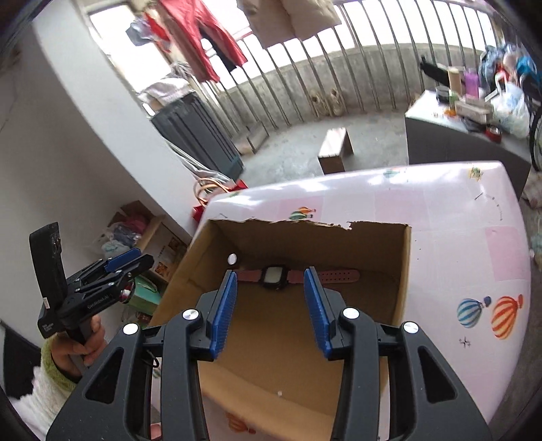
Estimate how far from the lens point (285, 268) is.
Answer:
331 mm
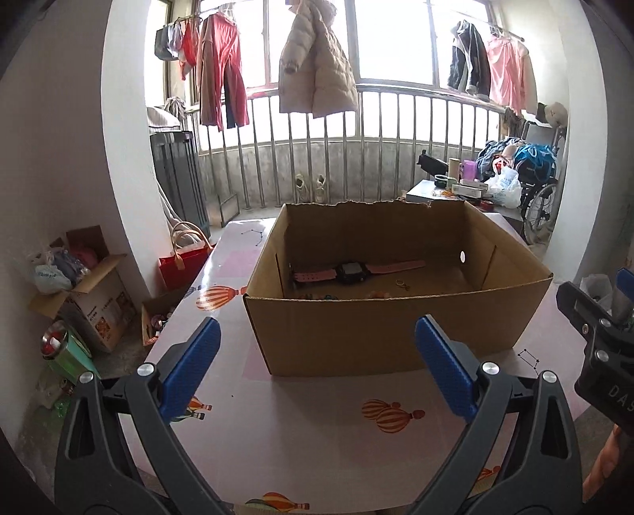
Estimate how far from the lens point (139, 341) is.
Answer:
803 mm
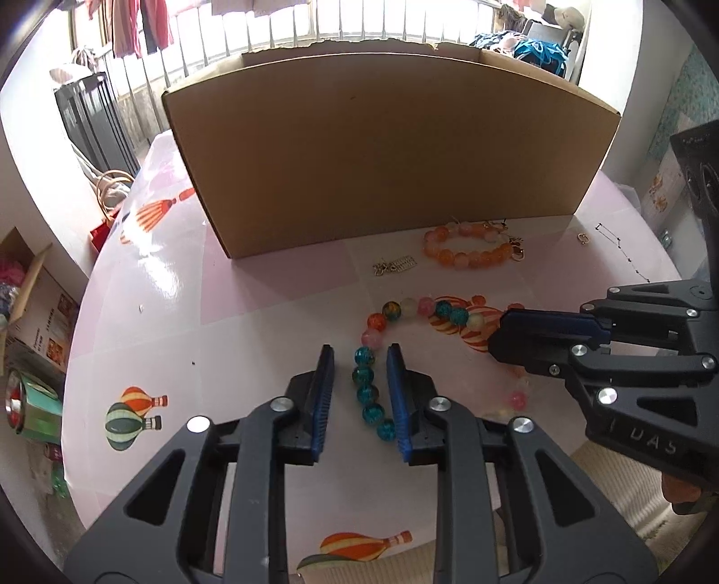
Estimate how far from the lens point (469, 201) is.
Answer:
180 mm
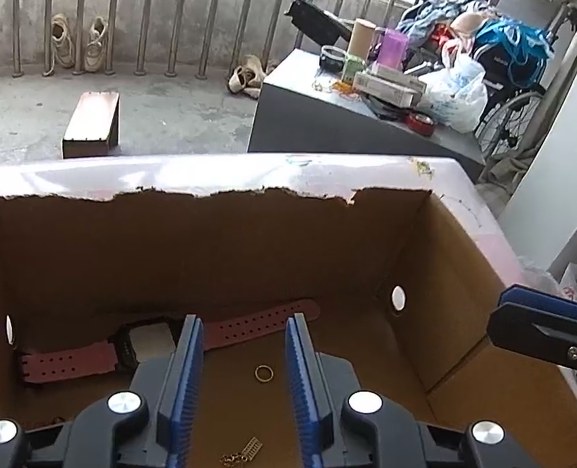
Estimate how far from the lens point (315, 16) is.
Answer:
1264 mm
